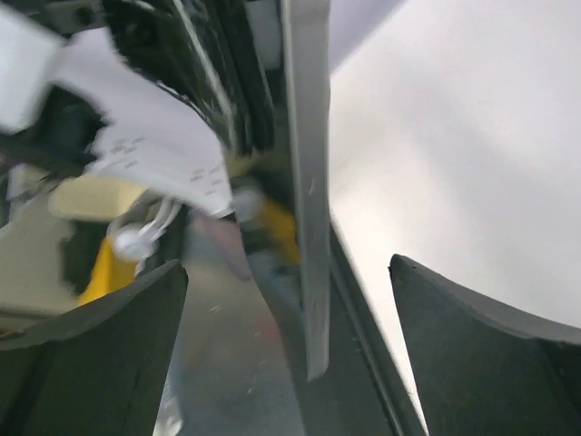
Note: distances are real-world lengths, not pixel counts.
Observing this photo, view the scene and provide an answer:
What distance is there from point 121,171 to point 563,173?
49.8 cm

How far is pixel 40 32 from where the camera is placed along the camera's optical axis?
24.1cm

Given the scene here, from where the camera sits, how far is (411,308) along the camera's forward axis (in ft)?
0.411

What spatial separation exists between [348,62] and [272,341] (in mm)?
534

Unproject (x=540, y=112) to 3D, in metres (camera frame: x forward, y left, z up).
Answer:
(0.413, -0.293, 0.130)

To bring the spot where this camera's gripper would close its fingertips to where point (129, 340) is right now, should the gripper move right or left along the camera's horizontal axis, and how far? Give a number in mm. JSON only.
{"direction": "left", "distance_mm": 43}

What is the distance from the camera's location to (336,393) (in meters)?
0.474

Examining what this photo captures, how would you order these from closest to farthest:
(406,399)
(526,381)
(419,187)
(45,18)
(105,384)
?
1. (526,381)
2. (105,384)
3. (45,18)
4. (406,399)
5. (419,187)

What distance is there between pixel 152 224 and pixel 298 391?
56.9 cm

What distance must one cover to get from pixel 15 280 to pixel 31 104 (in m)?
2.598

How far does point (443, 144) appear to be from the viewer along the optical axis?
0.486 metres

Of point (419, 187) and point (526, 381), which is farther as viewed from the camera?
point (419, 187)

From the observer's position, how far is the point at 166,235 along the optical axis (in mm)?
912

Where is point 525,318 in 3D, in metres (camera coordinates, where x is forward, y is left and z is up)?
(0.081, -0.054, -0.022)

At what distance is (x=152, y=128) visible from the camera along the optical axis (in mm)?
455

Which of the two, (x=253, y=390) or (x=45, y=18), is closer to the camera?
(x=45, y=18)

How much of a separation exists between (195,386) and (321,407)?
1.018 feet

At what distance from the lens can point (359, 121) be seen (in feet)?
2.007

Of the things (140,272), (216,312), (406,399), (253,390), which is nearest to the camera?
(406,399)

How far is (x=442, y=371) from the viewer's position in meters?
0.101

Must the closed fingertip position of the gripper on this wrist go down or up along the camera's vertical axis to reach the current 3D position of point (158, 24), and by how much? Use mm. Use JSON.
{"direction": "up", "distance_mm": 80}

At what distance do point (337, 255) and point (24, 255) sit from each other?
2.706 metres

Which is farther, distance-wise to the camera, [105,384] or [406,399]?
[406,399]

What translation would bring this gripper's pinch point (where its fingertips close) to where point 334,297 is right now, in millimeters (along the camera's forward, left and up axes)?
(380, -66, -94)

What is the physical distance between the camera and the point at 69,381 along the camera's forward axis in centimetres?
7.1

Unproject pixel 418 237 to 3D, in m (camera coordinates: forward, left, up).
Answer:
(0.468, -0.169, -0.019)

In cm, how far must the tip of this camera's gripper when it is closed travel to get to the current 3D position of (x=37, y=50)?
25.9
